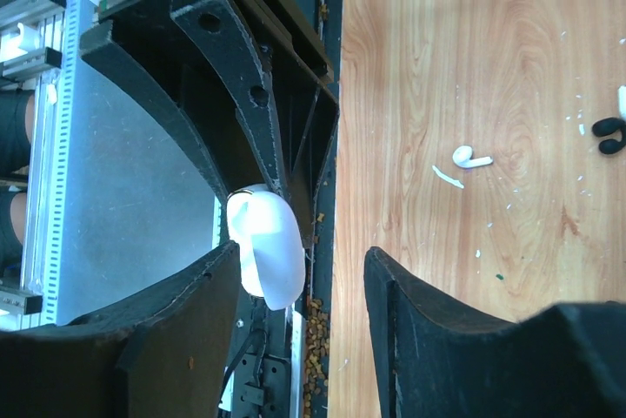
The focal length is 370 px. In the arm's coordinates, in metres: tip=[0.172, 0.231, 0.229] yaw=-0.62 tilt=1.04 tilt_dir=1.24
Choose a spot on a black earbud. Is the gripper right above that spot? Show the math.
Black earbud: pixel (610, 136)
Going straight down, the gripper lands at: (413, 246)
Offset right in the picture ≈ 0.153 m
Offset up in the picture ≈ 0.083 m
Picture right, in the arm's axes = (cos(yaw), sin(yaw)) = (cos(-0.62), sin(-0.62)) = (0.814, -0.581)
Picture up, in the arm's axes = (-sin(yaw), cos(yaw)) = (0.581, 0.814)
Move = offset right × picture right + offset up × picture up = 0.153 × (0.814, -0.581) + 0.083 × (0.581, 0.814) = (0.173, -0.021) m
Target = tip + move = (0.172, 0.231) + (0.173, -0.021) = (0.345, 0.210) m
Length of the move = √(0.173² + (-0.021)²) = 0.174 m
Lined up (within 0.02 m)? 0.174 ≥ 0.02, so no
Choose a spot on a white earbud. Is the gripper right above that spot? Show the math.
White earbud: pixel (466, 155)
Going straight down, the gripper lands at: (413, 246)
Offset right in the picture ≈ 0.050 m
Offset up in the picture ≈ 0.078 m
Picture right, in the arm's axes = (cos(yaw), sin(yaw)) = (cos(-0.62), sin(-0.62)) = (0.814, -0.581)
Picture up, in the arm's axes = (-sin(yaw), cos(yaw)) = (0.581, 0.814)
Move = offset right × picture right + offset up × picture up = 0.050 × (0.814, -0.581) + 0.078 × (0.581, 0.814) = (0.086, 0.034) m
Target = tip + move = (0.172, 0.231) + (0.086, 0.034) = (0.258, 0.265) m
Length of the move = √(0.086² + 0.034²) = 0.092 m
Lined up (within 0.02 m)? 0.092 ≥ 0.02, so no
